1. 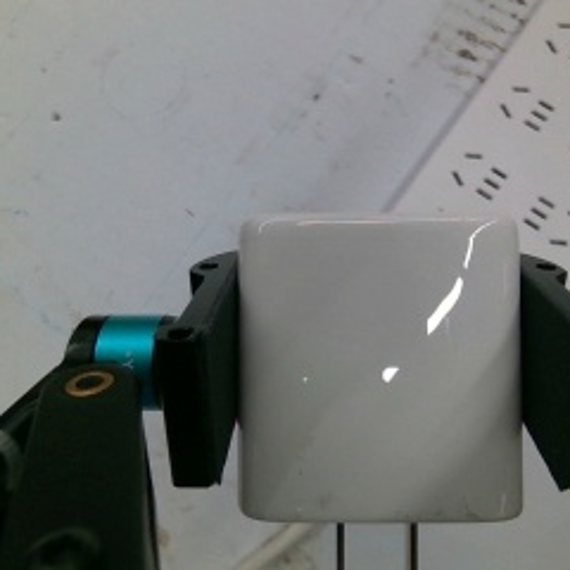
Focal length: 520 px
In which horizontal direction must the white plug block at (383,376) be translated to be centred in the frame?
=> left
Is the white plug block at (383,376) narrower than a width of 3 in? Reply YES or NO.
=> YES
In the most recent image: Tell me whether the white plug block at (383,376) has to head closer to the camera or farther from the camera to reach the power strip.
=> farther
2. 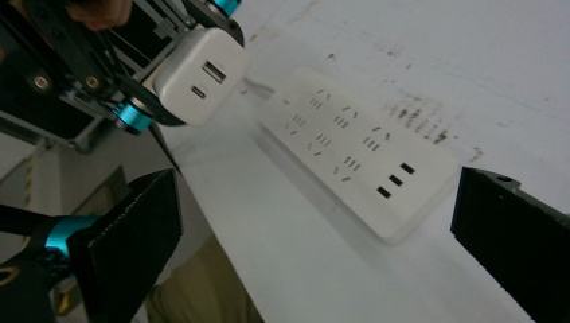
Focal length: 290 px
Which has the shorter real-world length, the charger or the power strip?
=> charger
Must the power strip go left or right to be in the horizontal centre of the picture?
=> left
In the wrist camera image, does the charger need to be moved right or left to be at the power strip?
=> right
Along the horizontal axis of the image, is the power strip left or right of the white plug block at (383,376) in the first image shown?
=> right
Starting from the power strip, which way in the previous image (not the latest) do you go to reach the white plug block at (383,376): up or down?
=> down
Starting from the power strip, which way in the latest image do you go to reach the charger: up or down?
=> up
